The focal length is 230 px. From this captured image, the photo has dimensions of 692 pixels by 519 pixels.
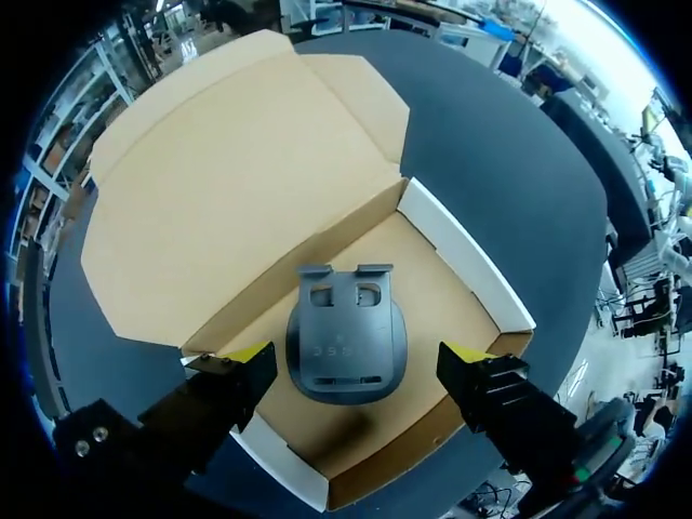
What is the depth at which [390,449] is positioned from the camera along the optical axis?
128mm

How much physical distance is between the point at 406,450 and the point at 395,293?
118 millimetres

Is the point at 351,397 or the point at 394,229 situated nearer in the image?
the point at 351,397

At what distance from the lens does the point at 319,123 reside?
12.9cm

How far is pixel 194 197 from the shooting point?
4.26 inches

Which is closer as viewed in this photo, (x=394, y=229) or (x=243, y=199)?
(x=243, y=199)

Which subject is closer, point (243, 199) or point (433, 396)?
point (243, 199)

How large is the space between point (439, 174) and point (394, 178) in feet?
0.273

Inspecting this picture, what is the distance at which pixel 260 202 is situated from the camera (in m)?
0.122

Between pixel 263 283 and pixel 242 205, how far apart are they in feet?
0.161

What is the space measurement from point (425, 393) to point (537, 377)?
0.129 m

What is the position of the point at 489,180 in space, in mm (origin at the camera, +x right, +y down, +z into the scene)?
(146, -96, 207)

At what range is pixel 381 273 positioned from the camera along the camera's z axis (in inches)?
5.76

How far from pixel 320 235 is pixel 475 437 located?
20.8 cm

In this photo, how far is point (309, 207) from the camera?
0.433ft

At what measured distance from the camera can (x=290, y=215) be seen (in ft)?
0.422

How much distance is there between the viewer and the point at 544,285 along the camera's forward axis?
177 millimetres

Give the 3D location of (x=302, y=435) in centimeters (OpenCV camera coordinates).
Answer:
(-4.1, 12.8, 13.6)

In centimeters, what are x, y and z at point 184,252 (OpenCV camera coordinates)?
(-10.3, -0.9, 10.8)

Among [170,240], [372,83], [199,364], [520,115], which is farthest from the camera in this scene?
[520,115]

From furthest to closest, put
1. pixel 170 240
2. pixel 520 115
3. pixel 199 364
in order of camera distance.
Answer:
pixel 520 115
pixel 170 240
pixel 199 364

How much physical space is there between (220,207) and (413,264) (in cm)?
14.3

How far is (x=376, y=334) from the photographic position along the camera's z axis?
137mm
